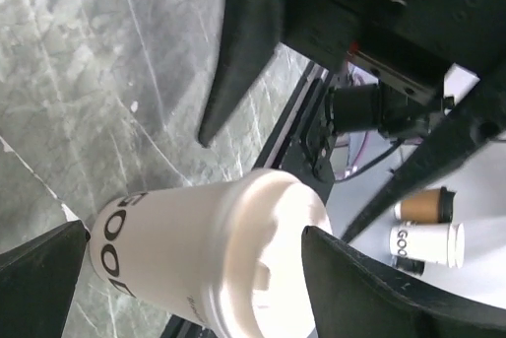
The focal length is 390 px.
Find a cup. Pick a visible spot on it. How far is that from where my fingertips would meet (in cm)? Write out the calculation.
Where the fingertips would meet: pixel (191, 232), depth ≈ 14.9 cm
Cup: pixel (431, 243), depth ≈ 77.6 cm
Forward = object depth - fingertip depth = 77.6 - 14.9 = 62.7 cm
Right of the fingertips ≈ 46.3 cm
Down from the fingertips ≈ 9.8 cm
Total distance = √(forward² + right² + down²) = √(62.7² + 46.3² + 9.8²) = 78.6 cm
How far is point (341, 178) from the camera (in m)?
0.573
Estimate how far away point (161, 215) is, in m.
0.195
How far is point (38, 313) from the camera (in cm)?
11.1
